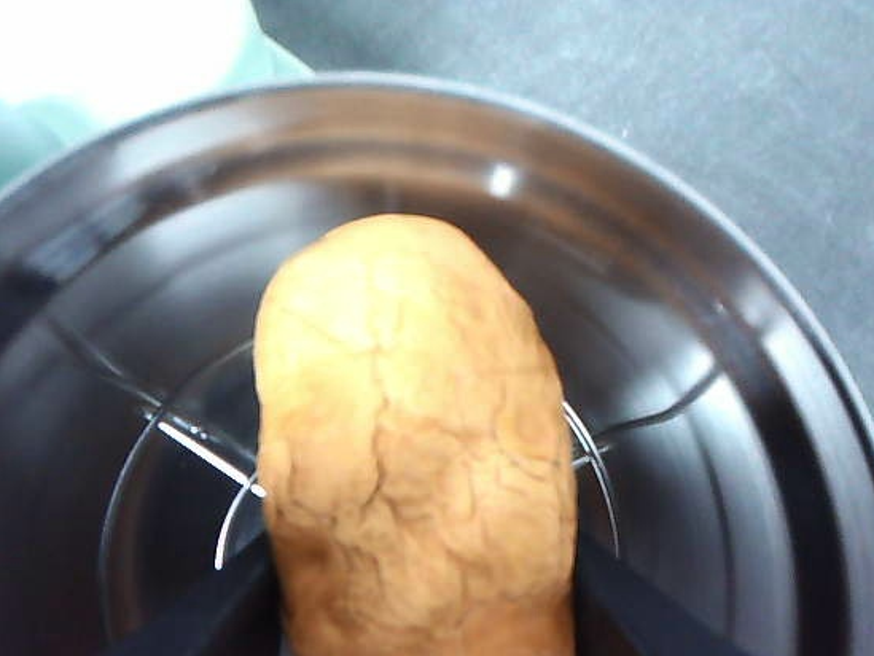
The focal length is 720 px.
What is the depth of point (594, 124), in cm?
25.4
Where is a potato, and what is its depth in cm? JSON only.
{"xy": [414, 473], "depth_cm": 9.7}
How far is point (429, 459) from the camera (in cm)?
9.8
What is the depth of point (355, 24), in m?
0.26
